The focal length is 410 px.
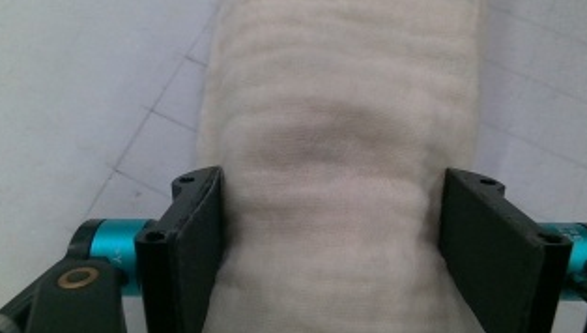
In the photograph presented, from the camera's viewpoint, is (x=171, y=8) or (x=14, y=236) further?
(x=171, y=8)

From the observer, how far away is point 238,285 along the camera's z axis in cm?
8.0

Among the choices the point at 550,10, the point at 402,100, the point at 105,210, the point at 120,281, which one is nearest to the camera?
the point at 120,281

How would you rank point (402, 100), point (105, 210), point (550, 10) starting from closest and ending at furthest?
point (402, 100), point (105, 210), point (550, 10)

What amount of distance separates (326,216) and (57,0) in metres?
0.113

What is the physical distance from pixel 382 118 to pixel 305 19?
29 mm

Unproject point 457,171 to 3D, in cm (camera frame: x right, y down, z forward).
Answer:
(3.5, 0.1, 8.7)

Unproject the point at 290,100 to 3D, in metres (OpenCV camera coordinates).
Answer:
(-0.001, -0.014, 0.087)

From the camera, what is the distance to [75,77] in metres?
0.122

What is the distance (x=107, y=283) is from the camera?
6.1cm

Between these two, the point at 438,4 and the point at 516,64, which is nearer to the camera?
the point at 438,4

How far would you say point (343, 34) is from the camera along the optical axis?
9.2 centimetres

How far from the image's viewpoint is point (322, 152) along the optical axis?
0.282 ft

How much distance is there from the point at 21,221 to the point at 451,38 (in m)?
0.120

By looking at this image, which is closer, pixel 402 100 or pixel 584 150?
pixel 402 100

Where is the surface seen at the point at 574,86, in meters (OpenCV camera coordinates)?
(0.086, -0.024, 0.124)

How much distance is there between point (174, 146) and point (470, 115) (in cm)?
7.8

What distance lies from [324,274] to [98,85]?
0.089 metres

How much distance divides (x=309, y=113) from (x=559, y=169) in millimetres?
80

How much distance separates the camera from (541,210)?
0.112 metres

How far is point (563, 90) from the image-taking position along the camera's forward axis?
4.86 inches

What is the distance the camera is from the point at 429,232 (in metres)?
0.086

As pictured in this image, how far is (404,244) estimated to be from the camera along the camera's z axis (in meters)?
0.083
